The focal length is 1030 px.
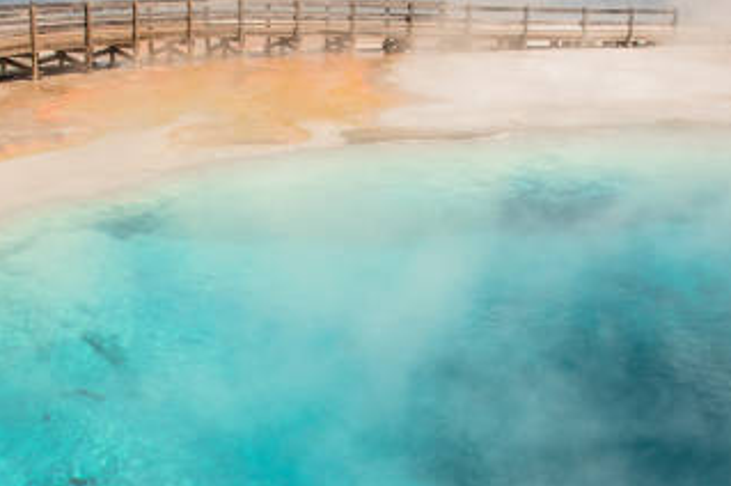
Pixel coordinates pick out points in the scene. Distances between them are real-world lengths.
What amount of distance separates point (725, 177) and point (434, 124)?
5.97 meters

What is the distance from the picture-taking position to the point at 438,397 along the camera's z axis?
37.5ft

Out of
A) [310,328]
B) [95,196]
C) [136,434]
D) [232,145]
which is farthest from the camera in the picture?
[232,145]

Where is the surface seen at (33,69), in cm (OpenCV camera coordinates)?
(-879, -458, 2636)

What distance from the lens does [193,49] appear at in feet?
109

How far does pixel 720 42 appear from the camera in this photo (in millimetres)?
36162

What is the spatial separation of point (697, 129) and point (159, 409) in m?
16.0

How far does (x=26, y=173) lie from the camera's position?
57.4 ft

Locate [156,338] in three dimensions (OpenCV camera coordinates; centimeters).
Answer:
(-255, 116, 1239)

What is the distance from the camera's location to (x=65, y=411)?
34.7 feet

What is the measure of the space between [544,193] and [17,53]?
15004mm

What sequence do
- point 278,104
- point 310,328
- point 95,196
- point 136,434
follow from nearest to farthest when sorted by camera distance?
1. point 136,434
2. point 310,328
3. point 95,196
4. point 278,104

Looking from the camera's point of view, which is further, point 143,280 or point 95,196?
point 95,196

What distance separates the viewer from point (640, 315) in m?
13.8

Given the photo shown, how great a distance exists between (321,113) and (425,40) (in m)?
12.5

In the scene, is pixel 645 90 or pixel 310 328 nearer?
pixel 310 328

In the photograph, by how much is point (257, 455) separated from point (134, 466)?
4.04 ft

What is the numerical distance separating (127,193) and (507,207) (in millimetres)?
6413

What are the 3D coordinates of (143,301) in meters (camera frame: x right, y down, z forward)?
(-2.92, 0.77, 13.31)

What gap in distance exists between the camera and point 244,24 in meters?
33.1

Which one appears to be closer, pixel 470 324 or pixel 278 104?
pixel 470 324

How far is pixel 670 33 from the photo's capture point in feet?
123

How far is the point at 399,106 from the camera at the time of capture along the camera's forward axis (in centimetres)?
2412
